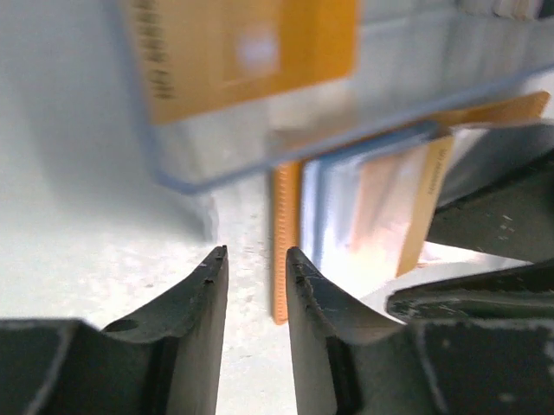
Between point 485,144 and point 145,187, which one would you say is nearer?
point 145,187

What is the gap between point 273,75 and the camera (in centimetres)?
8.2

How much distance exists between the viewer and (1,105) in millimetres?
93

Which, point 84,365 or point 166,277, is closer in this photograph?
point 84,365

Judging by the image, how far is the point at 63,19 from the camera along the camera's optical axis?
90 mm

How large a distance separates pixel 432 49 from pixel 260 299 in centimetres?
13.7

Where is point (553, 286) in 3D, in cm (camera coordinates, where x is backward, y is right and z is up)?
(-12.0, 8.7, -2.5)

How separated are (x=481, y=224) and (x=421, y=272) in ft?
0.24

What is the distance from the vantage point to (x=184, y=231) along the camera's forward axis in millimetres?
142

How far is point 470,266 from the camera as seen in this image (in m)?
0.27

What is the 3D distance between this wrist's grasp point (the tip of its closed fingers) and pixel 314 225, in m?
0.03

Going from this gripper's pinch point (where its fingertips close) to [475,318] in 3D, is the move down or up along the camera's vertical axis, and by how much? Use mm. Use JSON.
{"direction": "down", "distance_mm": 24}

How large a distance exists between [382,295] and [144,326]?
0.20m

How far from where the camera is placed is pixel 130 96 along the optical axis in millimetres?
107

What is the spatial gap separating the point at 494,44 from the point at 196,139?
146 mm

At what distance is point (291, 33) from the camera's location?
79 mm

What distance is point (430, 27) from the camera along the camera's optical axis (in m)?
0.15

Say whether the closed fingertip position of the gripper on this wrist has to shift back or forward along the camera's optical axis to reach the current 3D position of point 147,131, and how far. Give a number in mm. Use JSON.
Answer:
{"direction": "back", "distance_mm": 34}

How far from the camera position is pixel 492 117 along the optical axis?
189 mm

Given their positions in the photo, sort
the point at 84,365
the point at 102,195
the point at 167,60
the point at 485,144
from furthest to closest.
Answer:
the point at 485,144
the point at 102,195
the point at 167,60
the point at 84,365

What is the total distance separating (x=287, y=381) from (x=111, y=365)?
230mm

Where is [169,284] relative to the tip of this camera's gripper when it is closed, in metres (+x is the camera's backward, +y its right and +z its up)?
(-0.003, -0.036, -0.013)

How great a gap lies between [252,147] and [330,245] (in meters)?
0.06

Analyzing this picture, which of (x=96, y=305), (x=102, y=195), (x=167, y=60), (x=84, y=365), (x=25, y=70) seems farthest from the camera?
(x=96, y=305)

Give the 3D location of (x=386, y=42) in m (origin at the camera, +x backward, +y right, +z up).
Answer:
(-0.143, 0.041, 0.063)

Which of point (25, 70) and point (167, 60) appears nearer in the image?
point (167, 60)

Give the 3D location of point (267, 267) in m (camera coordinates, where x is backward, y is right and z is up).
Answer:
(-0.176, -0.005, -0.028)
